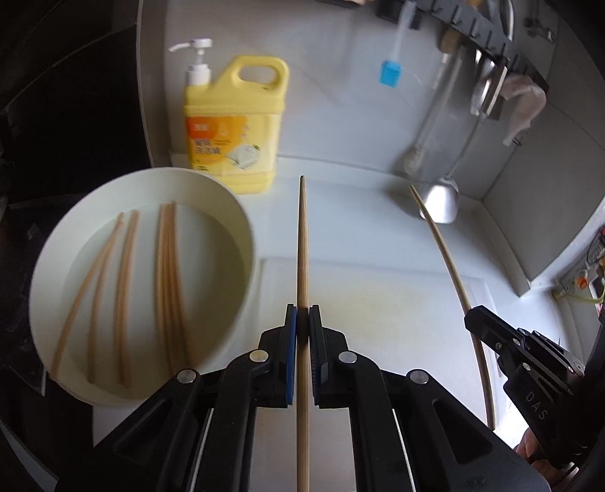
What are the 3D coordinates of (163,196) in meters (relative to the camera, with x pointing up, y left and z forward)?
(0.080, 0.198, 0.281)

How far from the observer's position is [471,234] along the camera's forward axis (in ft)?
1.40

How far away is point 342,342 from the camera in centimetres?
9.0

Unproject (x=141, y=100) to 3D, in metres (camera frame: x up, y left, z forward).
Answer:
(0.211, 0.223, 0.209)

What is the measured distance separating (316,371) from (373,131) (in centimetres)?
40.5

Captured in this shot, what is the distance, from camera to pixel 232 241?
0.27 metres

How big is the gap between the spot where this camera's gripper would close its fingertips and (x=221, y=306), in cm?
12.4

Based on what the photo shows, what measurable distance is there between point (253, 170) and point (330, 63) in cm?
20.9

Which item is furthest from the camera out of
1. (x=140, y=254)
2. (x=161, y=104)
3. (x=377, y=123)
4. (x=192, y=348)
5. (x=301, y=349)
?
(x=377, y=123)

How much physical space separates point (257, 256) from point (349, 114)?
298 millimetres

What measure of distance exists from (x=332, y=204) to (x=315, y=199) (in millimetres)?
30

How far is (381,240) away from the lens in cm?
35.2

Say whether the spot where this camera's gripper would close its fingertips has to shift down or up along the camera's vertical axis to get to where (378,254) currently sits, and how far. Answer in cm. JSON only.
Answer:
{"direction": "up", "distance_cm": 3.4}

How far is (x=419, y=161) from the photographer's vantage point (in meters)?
0.38

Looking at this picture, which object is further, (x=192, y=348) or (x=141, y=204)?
(x=141, y=204)

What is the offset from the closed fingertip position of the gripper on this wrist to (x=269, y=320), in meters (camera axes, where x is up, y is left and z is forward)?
(-0.035, 0.034, 0.104)

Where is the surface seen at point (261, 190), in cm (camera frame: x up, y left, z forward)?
(10.2, 6.6, 36.4)

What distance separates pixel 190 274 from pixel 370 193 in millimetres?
355

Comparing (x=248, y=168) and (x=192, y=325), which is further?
(x=248, y=168)

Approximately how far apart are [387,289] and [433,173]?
0.30 meters

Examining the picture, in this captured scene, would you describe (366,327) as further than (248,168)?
No

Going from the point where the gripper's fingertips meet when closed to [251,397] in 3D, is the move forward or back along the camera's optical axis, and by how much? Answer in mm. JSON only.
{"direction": "back", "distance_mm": 71}

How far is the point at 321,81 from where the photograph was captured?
0.945 feet

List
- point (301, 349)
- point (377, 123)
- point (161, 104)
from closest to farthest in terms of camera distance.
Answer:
point (301, 349), point (161, 104), point (377, 123)

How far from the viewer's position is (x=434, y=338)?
0.25 meters

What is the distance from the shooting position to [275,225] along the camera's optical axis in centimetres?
33.2

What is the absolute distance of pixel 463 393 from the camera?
20.1 cm
